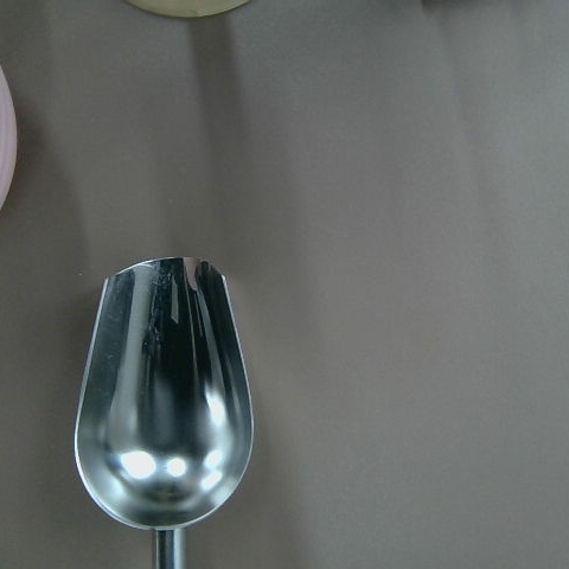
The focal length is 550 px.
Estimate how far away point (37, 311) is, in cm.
33.8
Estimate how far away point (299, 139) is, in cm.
33.3
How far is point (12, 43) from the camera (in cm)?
33.6
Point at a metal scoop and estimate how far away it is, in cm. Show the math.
Pixel: (165, 427)
Edges: (78, 413), (250, 413)
Size in the image = 250 - 78 = 172 px
Physical size ≈ 9.5 cm
Depth = focal length × physical size / size in the image = 550 × 9.5 / 172 = 30.4 cm
